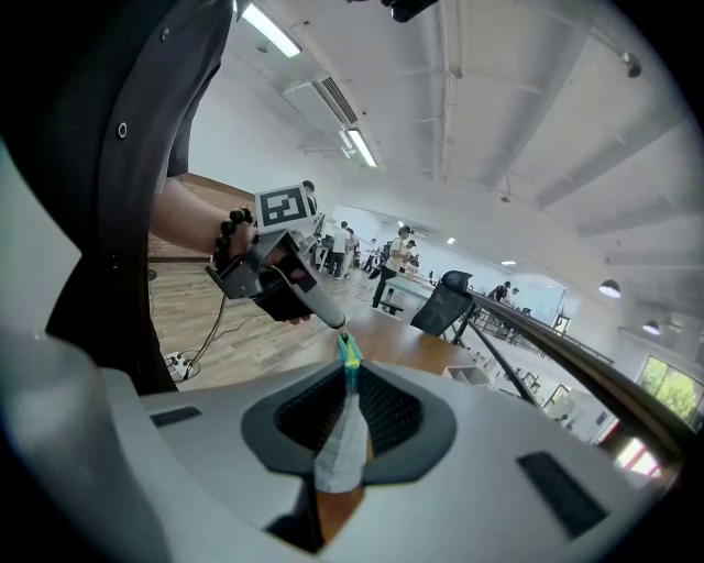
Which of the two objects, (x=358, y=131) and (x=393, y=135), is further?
(x=393, y=135)

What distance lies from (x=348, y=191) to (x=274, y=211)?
514.9 cm

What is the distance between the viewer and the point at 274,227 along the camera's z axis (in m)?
0.17

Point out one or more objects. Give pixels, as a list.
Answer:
- green zipper (348, 353)

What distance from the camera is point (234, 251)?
18.8 centimetres

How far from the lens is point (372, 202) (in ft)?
14.41

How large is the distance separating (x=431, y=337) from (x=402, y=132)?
3.60 meters

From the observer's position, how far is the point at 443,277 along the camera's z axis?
134.8 cm

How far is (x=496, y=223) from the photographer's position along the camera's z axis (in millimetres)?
3093

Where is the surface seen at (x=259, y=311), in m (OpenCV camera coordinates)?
(-1.104, 0.408, 1.791)

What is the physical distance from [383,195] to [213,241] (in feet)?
15.52

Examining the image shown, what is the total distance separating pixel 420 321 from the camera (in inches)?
54.37

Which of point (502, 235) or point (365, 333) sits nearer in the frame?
point (365, 333)

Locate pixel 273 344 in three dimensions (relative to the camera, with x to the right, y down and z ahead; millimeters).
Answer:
(-727, 623, 1381)

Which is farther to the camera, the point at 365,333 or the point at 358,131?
the point at 358,131

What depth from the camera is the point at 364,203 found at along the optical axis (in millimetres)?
4491

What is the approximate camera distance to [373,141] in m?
2.93

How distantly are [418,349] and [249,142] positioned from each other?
12.231 feet
